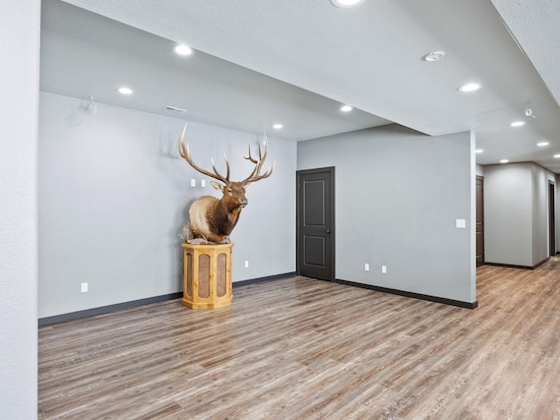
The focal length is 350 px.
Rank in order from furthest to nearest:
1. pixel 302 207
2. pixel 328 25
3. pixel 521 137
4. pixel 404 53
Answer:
pixel 302 207
pixel 521 137
pixel 404 53
pixel 328 25

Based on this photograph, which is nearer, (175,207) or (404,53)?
(404,53)

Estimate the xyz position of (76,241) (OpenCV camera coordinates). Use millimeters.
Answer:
(-2460, 380, 4202)

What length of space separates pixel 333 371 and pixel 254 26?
2.60 m

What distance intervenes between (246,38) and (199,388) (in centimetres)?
247

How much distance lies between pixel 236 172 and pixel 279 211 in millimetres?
1180

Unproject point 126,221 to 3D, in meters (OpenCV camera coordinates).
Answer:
(-2.03, 0.16, 4.60)

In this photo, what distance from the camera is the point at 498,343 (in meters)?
3.45

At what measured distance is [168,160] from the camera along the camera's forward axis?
16.4ft

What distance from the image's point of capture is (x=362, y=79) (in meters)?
2.89

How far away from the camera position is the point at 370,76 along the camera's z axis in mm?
2834

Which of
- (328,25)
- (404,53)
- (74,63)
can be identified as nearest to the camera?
(328,25)

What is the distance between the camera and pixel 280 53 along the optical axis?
7.90ft

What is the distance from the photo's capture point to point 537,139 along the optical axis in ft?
18.1

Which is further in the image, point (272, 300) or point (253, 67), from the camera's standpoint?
point (272, 300)

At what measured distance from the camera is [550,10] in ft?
5.54

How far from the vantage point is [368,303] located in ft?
16.0

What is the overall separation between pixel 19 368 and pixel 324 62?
2.46 meters

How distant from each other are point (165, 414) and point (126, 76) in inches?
119

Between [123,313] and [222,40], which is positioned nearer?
[222,40]

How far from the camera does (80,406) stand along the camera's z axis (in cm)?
233

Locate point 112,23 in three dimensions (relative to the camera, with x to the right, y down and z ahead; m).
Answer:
(-1.18, -1.32, 2.44)

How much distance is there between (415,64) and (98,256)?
13.5ft
